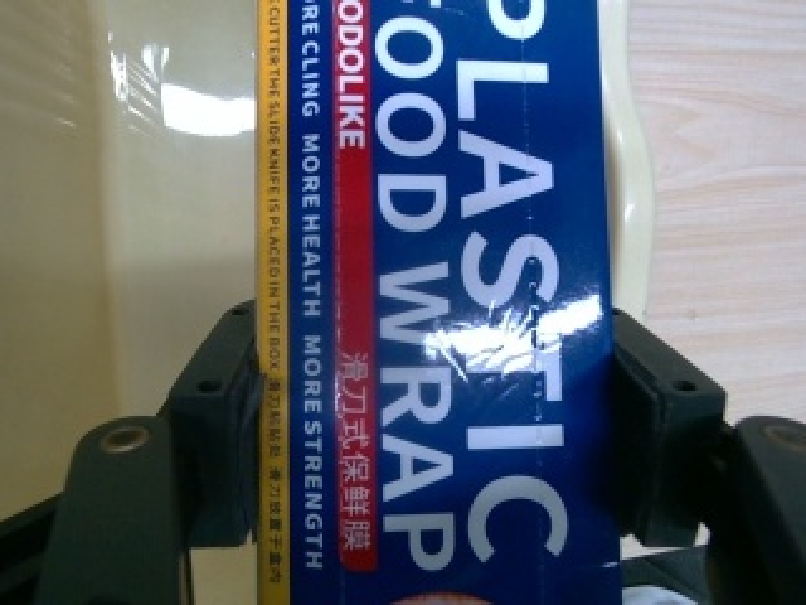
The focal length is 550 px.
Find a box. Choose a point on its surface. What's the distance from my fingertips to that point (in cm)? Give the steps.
Where the fingertips would meet: at (412, 339), depth ≈ 11.4 cm
Box: at (434, 270), depth ≈ 8.3 cm
Ahead = object depth − fingertip depth = 8.3 − 11.4 = -3.1 cm
Right of the fingertips ≈ 0.1 cm
Down from the fingertips ≈ -1.2 cm
Distance = √(ahead² + right² + down²) = √((-3.1)² + 0.1² + (-1.2)²) = 3.3 cm
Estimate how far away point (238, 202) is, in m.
0.248
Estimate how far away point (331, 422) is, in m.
0.081
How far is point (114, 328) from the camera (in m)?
0.238
